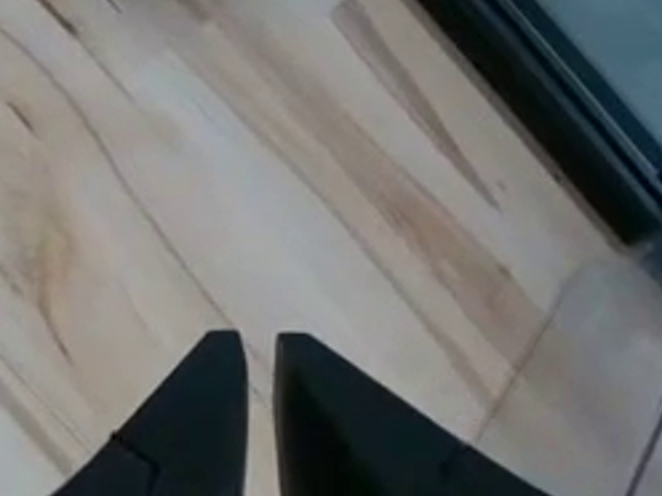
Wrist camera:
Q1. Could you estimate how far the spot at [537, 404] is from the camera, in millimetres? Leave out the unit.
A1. 329

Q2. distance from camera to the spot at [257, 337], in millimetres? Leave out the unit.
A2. 277

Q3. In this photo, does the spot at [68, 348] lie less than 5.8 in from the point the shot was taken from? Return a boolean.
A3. false

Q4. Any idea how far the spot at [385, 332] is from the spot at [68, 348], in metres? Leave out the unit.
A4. 0.114

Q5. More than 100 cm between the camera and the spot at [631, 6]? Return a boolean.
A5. true

